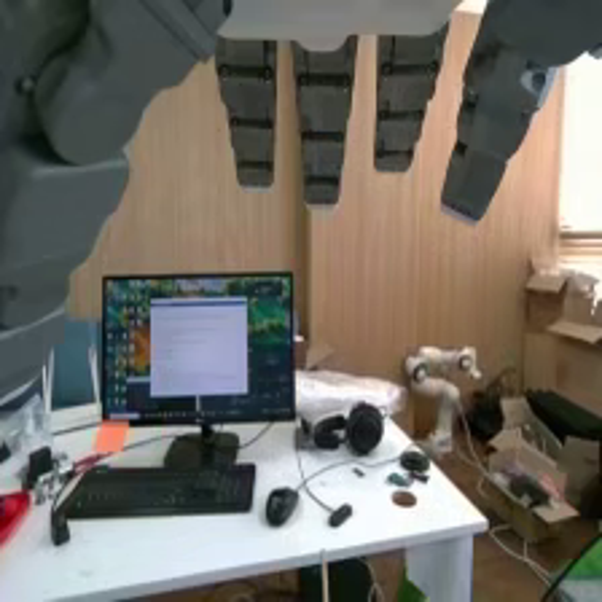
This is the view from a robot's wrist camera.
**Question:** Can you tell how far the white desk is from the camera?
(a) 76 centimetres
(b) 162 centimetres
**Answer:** a

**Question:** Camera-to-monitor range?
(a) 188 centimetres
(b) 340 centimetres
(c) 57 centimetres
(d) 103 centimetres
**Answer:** d

